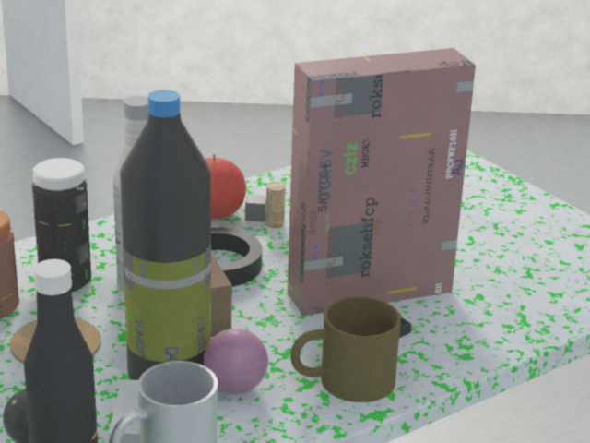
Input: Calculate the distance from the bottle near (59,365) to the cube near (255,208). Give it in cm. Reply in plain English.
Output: Just about 59cm.
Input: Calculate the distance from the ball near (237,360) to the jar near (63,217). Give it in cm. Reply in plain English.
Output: Just about 29cm.
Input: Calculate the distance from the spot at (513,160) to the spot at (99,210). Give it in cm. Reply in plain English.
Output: Just about 135cm.
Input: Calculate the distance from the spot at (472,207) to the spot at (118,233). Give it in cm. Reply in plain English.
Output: Just about 51cm.
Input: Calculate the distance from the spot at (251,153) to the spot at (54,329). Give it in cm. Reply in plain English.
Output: Just about 300cm.
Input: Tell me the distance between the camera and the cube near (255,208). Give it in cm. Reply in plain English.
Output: 162cm from the camera.
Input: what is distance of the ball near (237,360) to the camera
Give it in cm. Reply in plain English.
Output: 125cm or so.
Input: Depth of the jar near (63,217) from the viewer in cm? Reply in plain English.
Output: Estimated at 140cm.
